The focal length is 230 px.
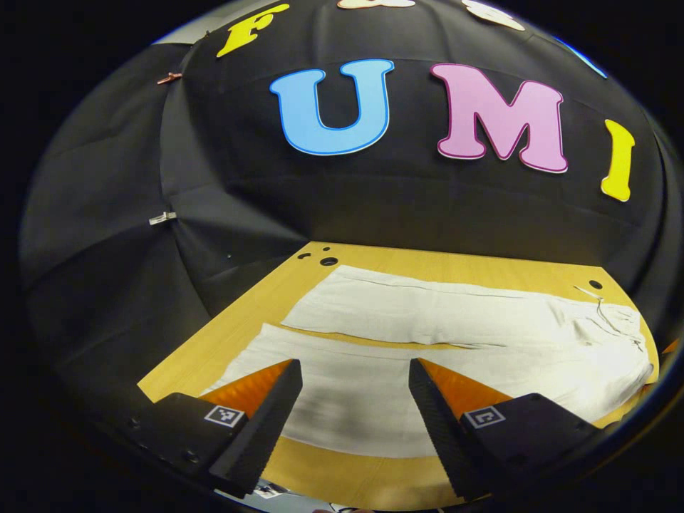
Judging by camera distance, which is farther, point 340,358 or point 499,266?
point 499,266

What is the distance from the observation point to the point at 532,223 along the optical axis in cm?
46.5

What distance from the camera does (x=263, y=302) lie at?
1.688 ft

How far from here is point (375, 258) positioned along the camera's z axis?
68.2 cm

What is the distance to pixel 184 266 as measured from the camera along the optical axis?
2.331 ft

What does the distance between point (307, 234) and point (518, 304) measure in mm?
692

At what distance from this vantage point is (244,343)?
0.380 metres

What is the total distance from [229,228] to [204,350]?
0.539 m

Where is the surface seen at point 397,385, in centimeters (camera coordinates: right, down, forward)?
(7.6, 20.9, 27.1)

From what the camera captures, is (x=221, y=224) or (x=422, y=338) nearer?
(x=422, y=338)

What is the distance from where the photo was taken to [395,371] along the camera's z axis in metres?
0.297

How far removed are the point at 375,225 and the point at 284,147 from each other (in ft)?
1.254

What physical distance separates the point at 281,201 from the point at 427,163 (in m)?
0.468

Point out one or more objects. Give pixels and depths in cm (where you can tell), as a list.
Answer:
- table [358,484]
- cuffs [272,335]: 39.8 cm
- drawstring [596,299]
- trousers [443,356]: 30.9 cm

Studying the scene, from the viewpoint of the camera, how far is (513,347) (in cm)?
28.8

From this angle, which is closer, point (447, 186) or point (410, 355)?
point (410, 355)

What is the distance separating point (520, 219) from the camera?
47.6 cm

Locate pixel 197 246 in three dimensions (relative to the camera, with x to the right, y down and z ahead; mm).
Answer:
(-542, -43, 727)
